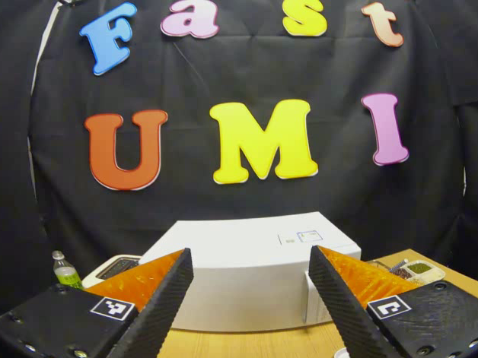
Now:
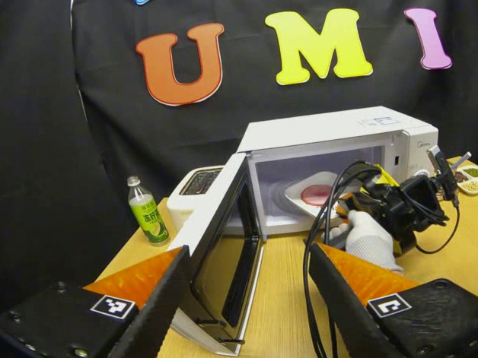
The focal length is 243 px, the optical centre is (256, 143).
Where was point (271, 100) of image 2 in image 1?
[207, 197]
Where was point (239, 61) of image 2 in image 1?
[178, 155]
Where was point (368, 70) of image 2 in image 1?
[312, 170]
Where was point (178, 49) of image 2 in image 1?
[122, 133]
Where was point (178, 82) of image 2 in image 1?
[118, 167]
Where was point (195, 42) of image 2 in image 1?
[138, 128]
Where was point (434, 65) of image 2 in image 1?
[387, 160]
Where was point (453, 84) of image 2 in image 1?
[409, 174]
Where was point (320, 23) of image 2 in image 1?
[266, 117]
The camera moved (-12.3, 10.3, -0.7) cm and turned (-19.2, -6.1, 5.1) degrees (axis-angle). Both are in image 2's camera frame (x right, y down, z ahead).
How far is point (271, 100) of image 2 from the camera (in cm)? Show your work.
Same point in image 1: (207, 197)
Lens distortion: too large to triangulate
Estimated depth: about 78.5 cm
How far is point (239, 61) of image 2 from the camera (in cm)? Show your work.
Same point in image 1: (178, 155)
Lens distortion: too large to triangulate
Estimated depth: about 74.7 cm
